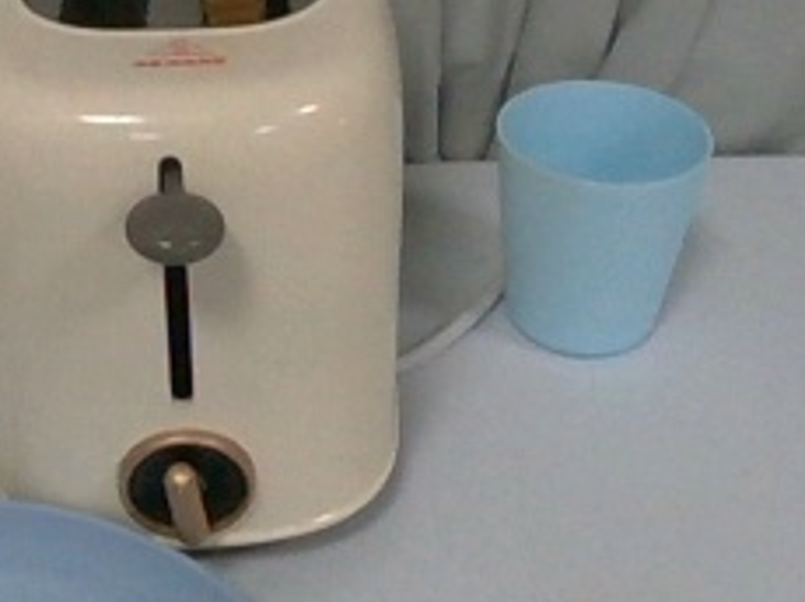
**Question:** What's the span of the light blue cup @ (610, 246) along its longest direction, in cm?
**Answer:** Around 10.3 cm

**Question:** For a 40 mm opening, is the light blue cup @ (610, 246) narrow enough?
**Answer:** No

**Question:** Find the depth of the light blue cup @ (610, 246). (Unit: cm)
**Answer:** Around 48.7 cm

